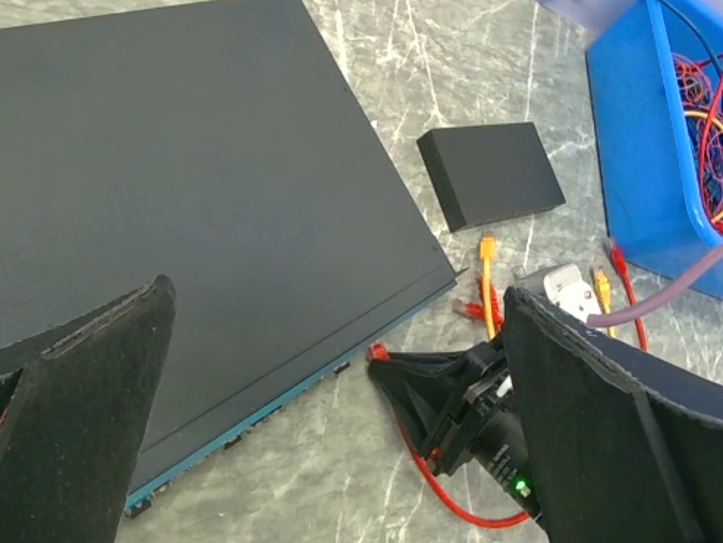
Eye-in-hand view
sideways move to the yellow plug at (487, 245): 12.5 centimeters right
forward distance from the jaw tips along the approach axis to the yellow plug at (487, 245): 26.0 centimeters
